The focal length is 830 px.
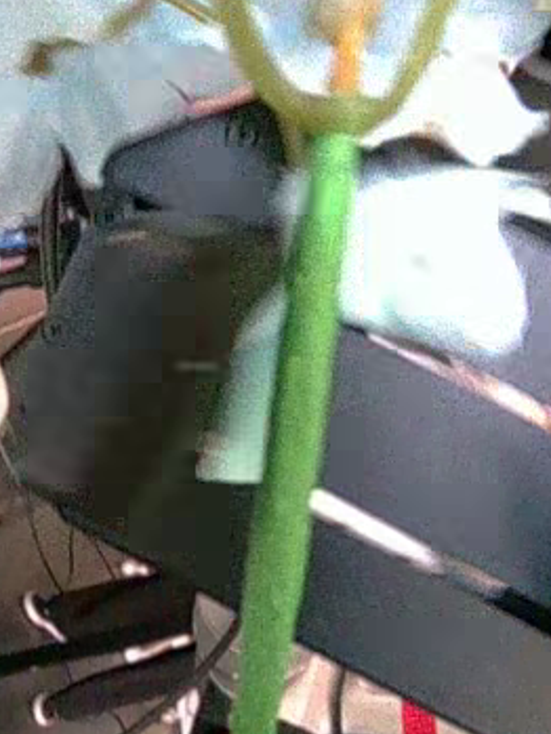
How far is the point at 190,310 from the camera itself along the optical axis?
0.11m

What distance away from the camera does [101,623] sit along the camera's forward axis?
2.25 metres

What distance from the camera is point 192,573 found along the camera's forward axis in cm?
11.8

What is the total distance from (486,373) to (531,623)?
0.115ft

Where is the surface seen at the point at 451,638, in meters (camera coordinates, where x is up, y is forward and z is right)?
(-0.038, 0.114, 0.025)

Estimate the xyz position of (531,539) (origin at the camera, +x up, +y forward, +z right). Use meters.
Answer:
(-0.023, 0.111, 0.034)

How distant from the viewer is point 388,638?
0.12 meters

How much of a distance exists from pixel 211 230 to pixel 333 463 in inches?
1.39

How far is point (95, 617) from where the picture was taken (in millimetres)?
2257

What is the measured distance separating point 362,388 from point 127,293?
0.113 ft

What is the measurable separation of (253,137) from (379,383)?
0.04 m

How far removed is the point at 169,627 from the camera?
221.1 centimetres

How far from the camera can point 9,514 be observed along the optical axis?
100.07 inches

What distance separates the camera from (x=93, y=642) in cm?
213.6

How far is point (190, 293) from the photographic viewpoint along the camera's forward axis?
0.11 m

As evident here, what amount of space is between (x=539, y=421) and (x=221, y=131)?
0.06 metres

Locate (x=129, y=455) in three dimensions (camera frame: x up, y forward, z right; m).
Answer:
(-0.012, 0.115, -0.021)

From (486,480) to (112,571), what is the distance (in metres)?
3.37
